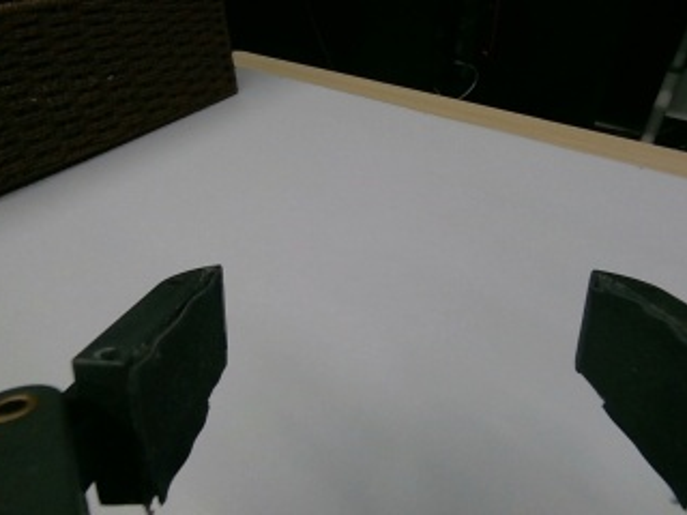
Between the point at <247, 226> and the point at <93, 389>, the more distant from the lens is the point at <247, 226>.
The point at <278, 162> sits 40.5 centimetres from the camera.
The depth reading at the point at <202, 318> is 8.5 centimetres.
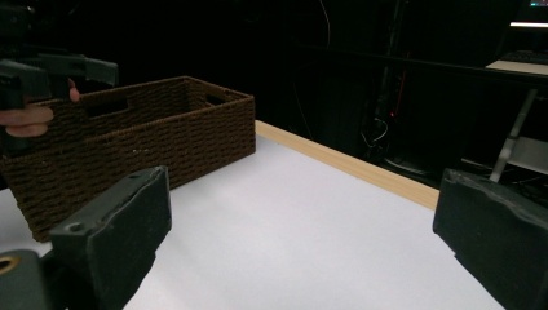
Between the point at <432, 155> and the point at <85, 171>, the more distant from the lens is the point at <432, 155>.
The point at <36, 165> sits 33.8 centimetres from the camera.
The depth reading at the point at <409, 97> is 172.2 centimetres.
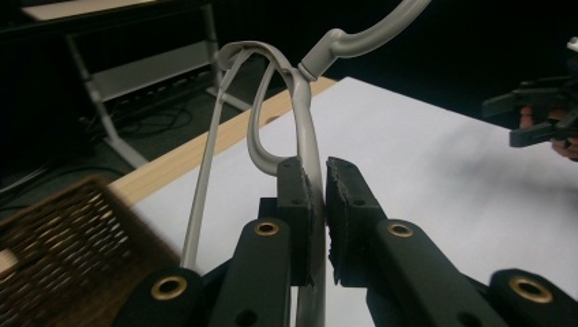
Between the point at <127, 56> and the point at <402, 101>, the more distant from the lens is the point at <127, 56>.
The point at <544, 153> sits 52.3 centimetres from the camera.
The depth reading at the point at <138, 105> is 200.4 centimetres.
